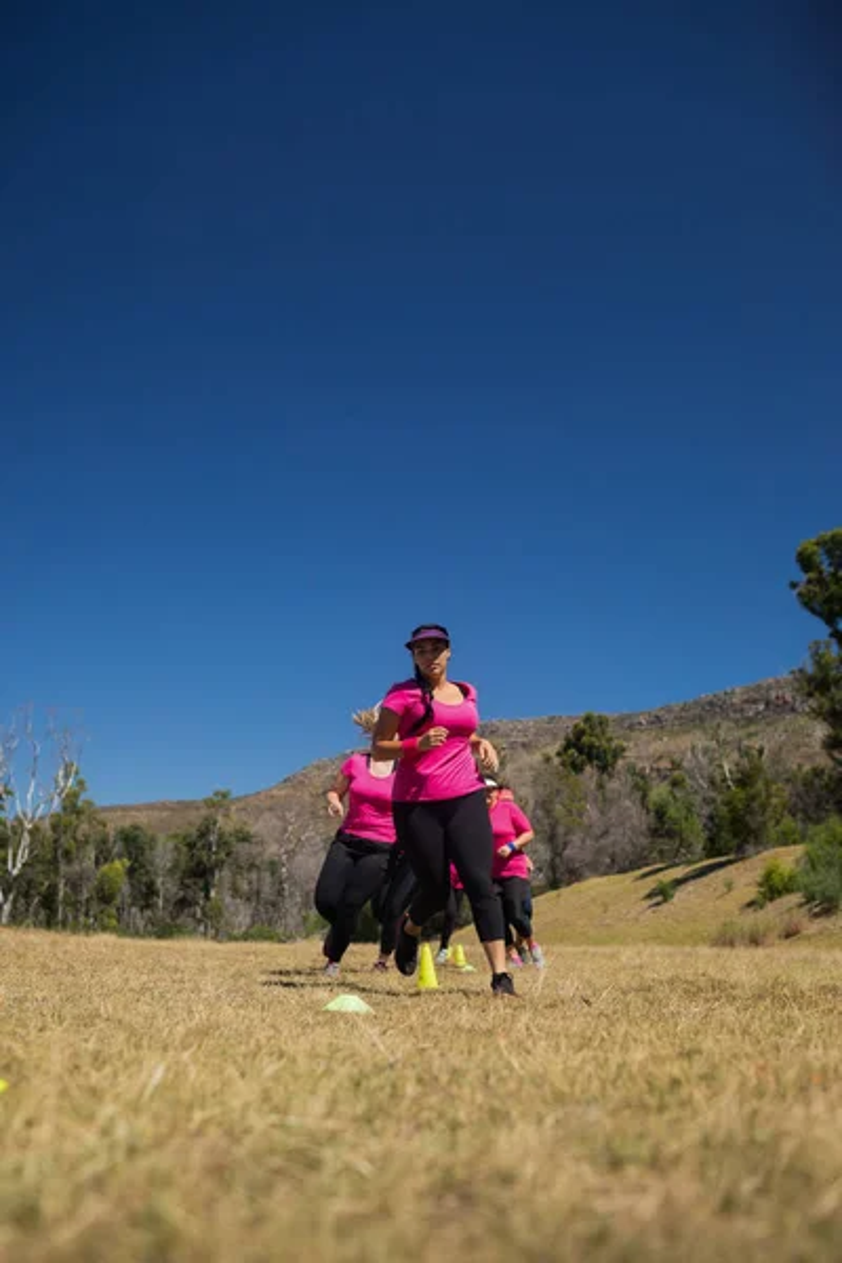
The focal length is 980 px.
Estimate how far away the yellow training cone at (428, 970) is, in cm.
746.9
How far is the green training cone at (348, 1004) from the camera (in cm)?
500.4
